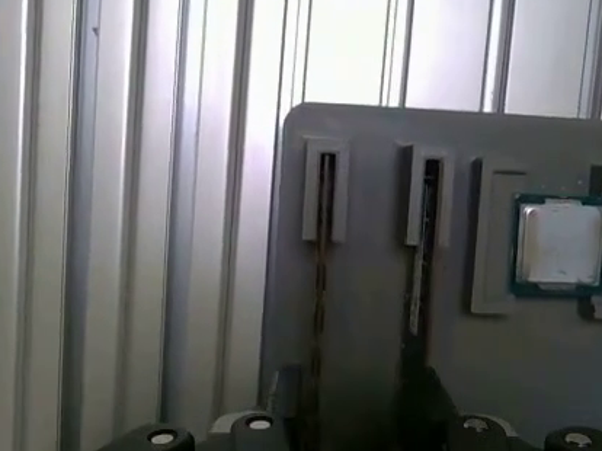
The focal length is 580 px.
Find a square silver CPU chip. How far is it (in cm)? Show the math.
Location: (560, 230)
Edges: (558, 292), (561, 198)
Span in pixels = √((561 - 558)² + (292 - 198)²) = 94 px
True span ≈ 3.5 cm
Distance from the camera = focal length × true span / span in pixels = 580 × 3.5 / 94 = 21.6 cm
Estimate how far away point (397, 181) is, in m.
0.214
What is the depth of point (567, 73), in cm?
22.2
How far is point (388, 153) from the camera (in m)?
0.214
